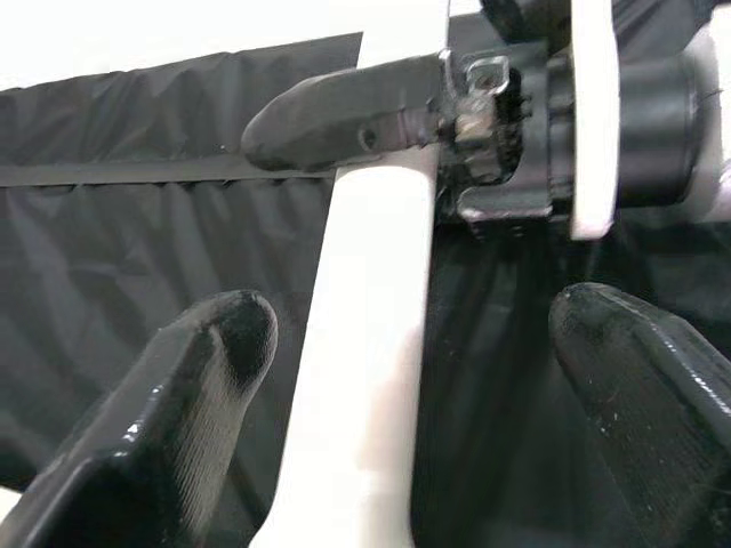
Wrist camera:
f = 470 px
Input: How far is the surface at (370, 270) from where the picture was taken, in centimeters? Answer in JSON.
Output: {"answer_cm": 12.6}
Input: Could you check which is nearer to the camera, the surface at (289, 96) or the surface at (541, 280)? Answer in JSON.
Output: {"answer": "surface at (289, 96)"}
Input: Along the camera's depth axis, how much farther is the surface at (623, 275) than the surface at (562, 79), in centimeters? Answer in JSON.
Output: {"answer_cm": 4.0}
